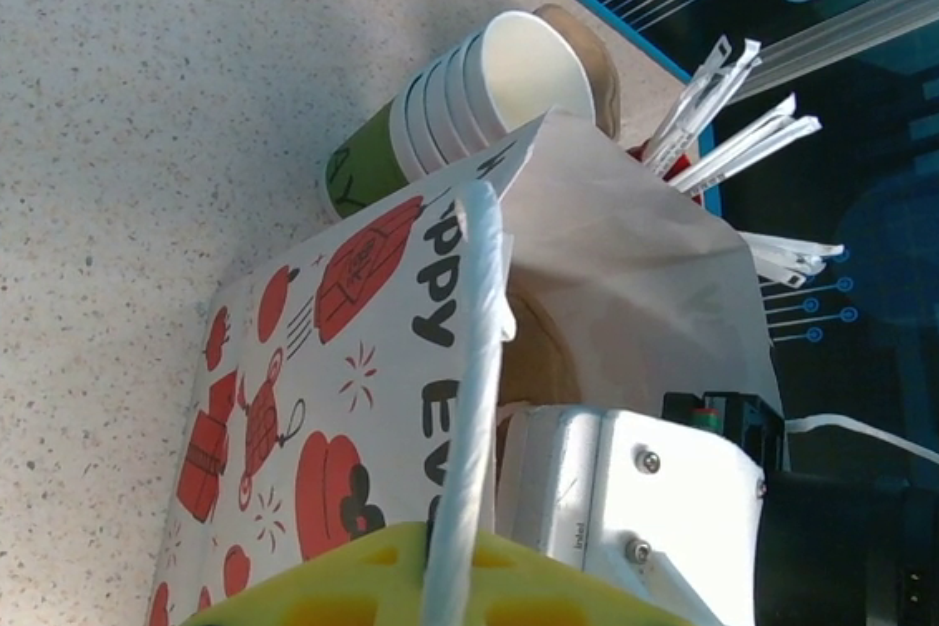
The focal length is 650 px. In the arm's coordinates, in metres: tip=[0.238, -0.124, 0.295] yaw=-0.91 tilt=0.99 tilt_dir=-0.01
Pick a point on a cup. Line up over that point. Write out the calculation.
Cup: at (523, 72)
Going straight down, the gripper lands at: (22, 502)
Error right in the picture ≈ 0.180 m
Error up in the picture ≈ 0.229 m
Picture right, in the arm's axes = (cos(yaw), sin(yaw)) = (cos(-0.91), sin(-0.91)) = (0.614, -0.790)
Picture up, in the arm's axes = (-sin(yaw), cos(yaw)) = (0.790, 0.614)
Move = error right × picture right + error up × picture up = 0.180 × (0.614, -0.790) + 0.229 × (0.790, 0.614) = (0.291, -0.002) m
Target = tip + move = (0.238, -0.124) + (0.291, -0.002) = (0.529, -0.126) m
Distance to move = √(0.291² + (-0.002)²) = 0.291 m
Lined up before moving (within 0.02 m)? 0.291 ≥ 0.02, so no
